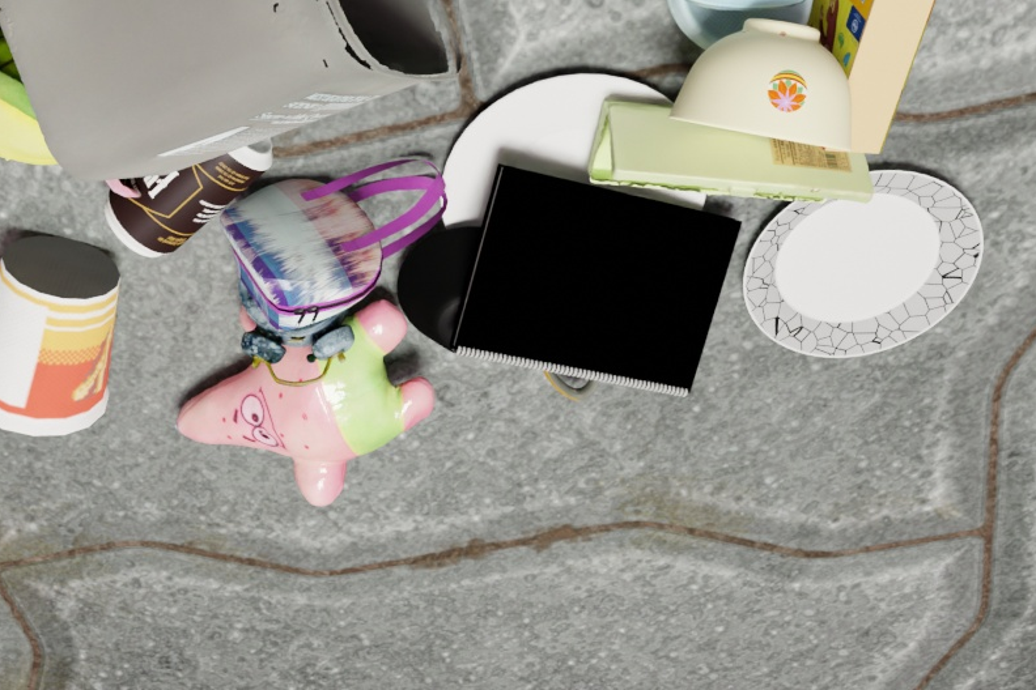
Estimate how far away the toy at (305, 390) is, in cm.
102.9
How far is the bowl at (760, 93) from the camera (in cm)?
80.1
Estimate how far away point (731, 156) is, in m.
0.853
